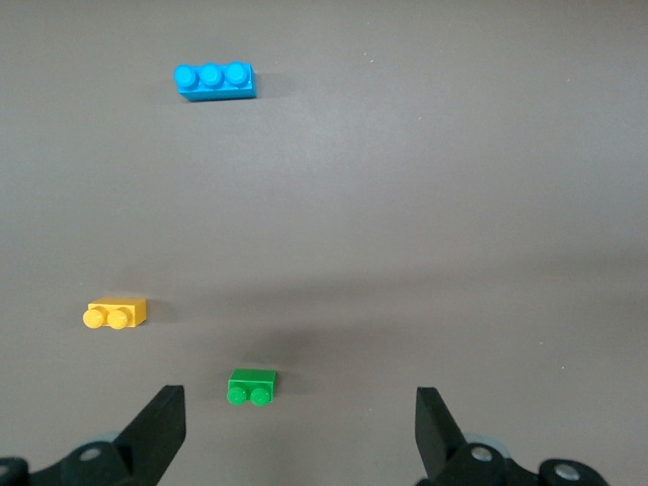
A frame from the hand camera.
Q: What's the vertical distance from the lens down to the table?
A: The camera is at 55.8 cm.
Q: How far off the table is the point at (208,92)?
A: Its height is 3.1 cm.
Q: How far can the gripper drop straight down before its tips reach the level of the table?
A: The tips are 40.2 cm up.
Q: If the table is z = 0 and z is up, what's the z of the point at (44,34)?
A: Its height is 0.0 cm.
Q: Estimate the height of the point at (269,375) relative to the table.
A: Its height is 1.8 cm.
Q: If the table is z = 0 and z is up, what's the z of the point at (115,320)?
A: Its height is 5.2 cm.
